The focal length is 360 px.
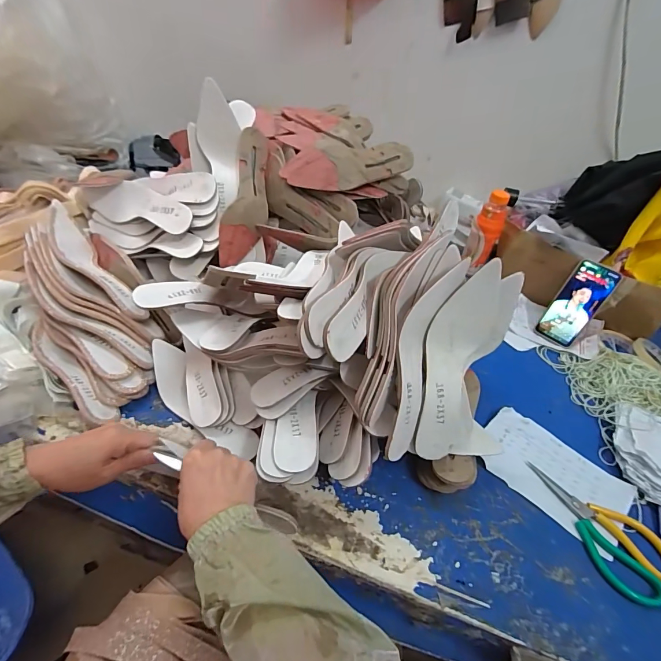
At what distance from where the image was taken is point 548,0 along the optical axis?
29.72 inches

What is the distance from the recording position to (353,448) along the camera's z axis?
1.414ft

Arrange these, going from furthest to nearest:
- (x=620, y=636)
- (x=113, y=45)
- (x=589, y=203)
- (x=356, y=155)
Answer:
(x=113, y=45) > (x=589, y=203) > (x=356, y=155) > (x=620, y=636)

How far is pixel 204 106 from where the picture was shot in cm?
61.0

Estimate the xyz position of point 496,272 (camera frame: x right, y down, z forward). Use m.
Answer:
(0.186, -0.063, 0.404)

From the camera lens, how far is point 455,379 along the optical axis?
43.2cm

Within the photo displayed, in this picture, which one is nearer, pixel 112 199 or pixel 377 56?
pixel 112 199

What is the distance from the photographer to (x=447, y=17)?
82.9 centimetres

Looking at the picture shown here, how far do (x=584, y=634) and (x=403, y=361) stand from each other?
0.35 metres

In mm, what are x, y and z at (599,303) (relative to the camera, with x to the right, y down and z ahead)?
(520, -49, 686)

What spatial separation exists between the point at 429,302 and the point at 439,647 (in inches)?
16.50

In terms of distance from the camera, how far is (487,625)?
362 millimetres

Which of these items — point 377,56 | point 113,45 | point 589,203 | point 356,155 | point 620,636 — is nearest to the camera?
point 620,636

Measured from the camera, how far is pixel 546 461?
51.2 centimetres

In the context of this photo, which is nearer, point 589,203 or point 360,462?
point 360,462

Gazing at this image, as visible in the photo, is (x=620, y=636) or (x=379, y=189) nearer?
(x=620, y=636)

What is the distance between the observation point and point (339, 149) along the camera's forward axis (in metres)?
0.63

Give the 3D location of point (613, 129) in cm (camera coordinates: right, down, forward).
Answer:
(62.1, -43.5, 80.5)

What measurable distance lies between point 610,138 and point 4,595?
1769 mm

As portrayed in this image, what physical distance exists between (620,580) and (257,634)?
42.9cm

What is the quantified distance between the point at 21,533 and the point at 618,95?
177.3 cm

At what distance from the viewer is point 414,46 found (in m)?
0.88

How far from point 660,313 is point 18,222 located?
1.13m
